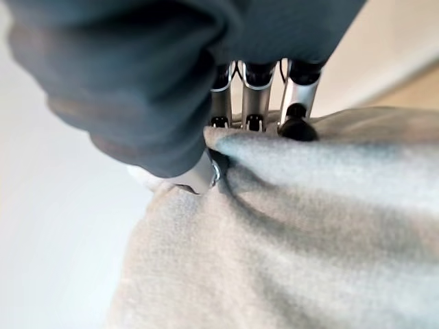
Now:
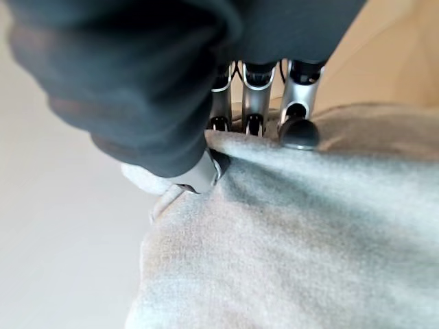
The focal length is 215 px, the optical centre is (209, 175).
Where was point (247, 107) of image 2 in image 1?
on the gripper
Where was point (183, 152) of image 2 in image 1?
on the gripper
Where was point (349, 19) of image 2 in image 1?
on the gripper
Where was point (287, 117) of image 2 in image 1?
on the gripper
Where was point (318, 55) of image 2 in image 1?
on the gripper
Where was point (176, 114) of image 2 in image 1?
on the gripper
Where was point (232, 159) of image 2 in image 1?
moved
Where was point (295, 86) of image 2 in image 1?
on the gripper
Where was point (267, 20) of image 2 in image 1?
on the gripper
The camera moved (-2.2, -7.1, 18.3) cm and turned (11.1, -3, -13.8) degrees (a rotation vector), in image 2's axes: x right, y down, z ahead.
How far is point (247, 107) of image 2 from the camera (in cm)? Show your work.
Same point in image 1: it moves with the camera, so can't triangulate
Depth ≈ 14.4 cm
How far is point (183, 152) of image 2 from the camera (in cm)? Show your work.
Same point in image 1: it moves with the camera, so can't triangulate
Depth ≈ 7.8 cm
